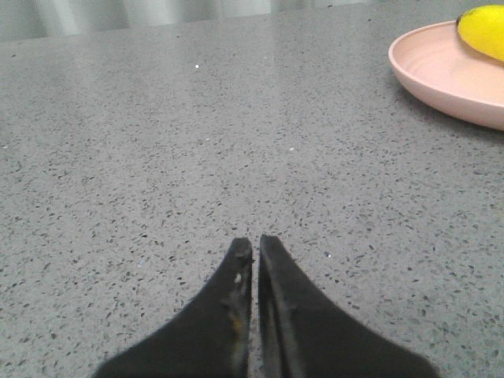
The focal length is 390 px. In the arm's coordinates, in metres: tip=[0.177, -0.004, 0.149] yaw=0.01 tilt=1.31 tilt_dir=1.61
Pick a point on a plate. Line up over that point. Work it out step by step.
Plate: pixel (450, 76)
Where the gripper would land: (256, 359)
Error right in the image ≈ 0.162 m
Error up in the image ≈ 0.234 m
Image right, in the arm's axes = (cos(yaw), sin(yaw)) = (cos(0.01), sin(0.01)) = (1.000, 0.010)
Image up, in the arm's axes = (-sin(yaw), cos(yaw)) = (-0.010, 1.000)
Move = error right × image right + error up × image up = 0.162 × (1.000, 0.010) + 0.234 × (-0.010, 1.000) = (0.160, 0.236) m
New position = tip + move = (0.177, -0.004) + (0.160, 0.236) = (0.337, 0.232) m
Length of the move = √(0.160² + 0.236²) = 0.285 m
Already lined up (within 0.02 m)? 0.285 ≥ 0.02, so no
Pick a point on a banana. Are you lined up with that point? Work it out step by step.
Banana: pixel (480, 27)
Where the gripper would land: (256, 359)
Error right in the image ≈ 0.189 m
Error up in the image ≈ 0.258 m
Image right, in the arm's axes = (cos(yaw), sin(yaw)) = (cos(0.01), sin(0.01)) = (1.000, 0.010)
Image up, in the arm's axes = (-sin(yaw), cos(yaw)) = (-0.010, 1.000)
Move = error right × image right + error up × image up = 0.189 × (1.000, 0.010) + 0.258 × (-0.010, 1.000) = (0.186, 0.260) m
New position = tip + move = (0.177, -0.004) + (0.186, 0.260) = (0.363, 0.256) m
Length of the move = √(0.186² + 0.260²) = 0.320 m
Lined up (within 0.02 m)? 0.320 ≥ 0.02, so no
